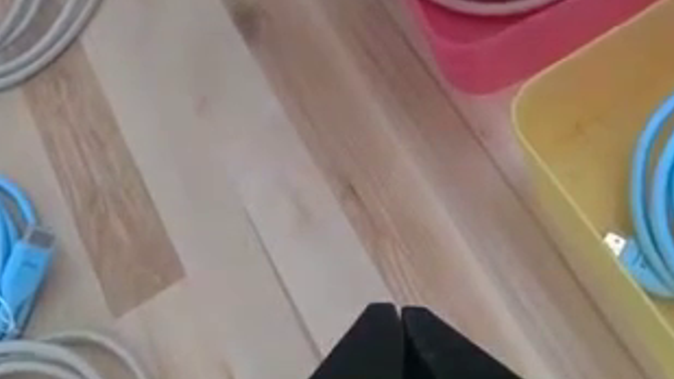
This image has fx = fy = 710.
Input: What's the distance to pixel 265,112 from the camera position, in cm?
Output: 39.2 cm
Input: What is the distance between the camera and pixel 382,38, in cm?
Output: 39.1 cm
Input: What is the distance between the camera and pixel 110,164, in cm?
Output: 40.3 cm
